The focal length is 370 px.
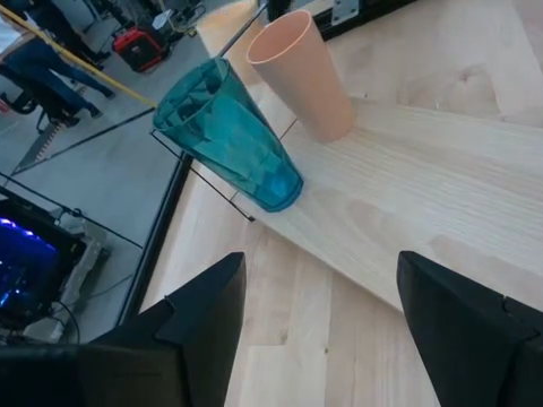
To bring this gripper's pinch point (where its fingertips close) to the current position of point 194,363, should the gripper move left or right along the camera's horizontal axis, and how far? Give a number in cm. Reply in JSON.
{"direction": "left", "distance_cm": 2.9}

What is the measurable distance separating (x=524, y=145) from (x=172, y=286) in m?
0.44

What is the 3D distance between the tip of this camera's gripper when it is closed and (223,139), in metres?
0.24

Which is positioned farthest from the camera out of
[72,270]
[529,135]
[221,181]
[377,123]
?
[72,270]

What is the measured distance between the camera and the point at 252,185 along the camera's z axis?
1.247ft

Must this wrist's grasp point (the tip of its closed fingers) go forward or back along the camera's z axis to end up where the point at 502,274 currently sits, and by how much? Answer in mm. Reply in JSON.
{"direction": "forward", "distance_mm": 139}

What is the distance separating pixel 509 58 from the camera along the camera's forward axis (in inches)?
16.13

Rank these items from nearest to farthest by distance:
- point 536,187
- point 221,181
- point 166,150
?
point 536,187 < point 221,181 < point 166,150

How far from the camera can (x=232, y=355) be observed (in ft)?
0.30

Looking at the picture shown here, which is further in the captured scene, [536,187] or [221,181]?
[221,181]

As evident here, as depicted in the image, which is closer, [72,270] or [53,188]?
[72,270]

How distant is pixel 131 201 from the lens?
2.51 m

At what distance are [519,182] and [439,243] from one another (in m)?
0.08

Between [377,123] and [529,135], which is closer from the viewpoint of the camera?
[529,135]

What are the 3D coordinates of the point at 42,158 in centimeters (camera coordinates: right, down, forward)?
(-253.8, -49.5, 417.7)

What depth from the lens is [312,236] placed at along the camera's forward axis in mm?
366

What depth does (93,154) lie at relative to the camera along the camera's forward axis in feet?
11.25

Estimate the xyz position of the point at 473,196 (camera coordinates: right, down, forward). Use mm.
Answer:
(167, -6, 294)

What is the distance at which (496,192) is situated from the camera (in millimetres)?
285

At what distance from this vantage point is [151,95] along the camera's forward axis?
3.52 m

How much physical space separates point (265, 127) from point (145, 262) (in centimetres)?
31.8

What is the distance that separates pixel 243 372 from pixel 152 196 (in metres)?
2.18

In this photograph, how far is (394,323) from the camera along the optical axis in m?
0.32

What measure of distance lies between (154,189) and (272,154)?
7.232 feet

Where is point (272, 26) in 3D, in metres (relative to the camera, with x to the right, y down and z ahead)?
(0.001, -0.187, 0.389)

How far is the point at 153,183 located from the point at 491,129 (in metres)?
2.38

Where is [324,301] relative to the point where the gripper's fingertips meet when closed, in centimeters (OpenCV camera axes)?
(3.8, 7.9, 25.9)
